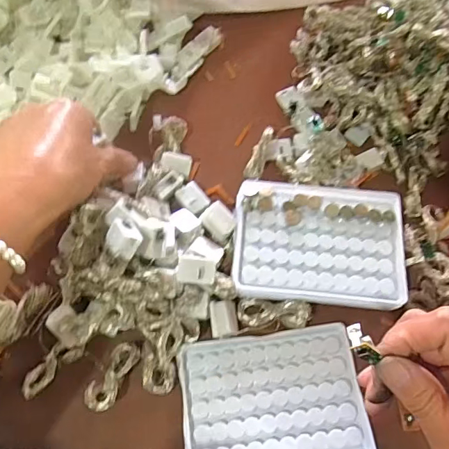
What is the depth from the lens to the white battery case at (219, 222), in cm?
36.2
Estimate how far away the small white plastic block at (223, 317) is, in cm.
34.6
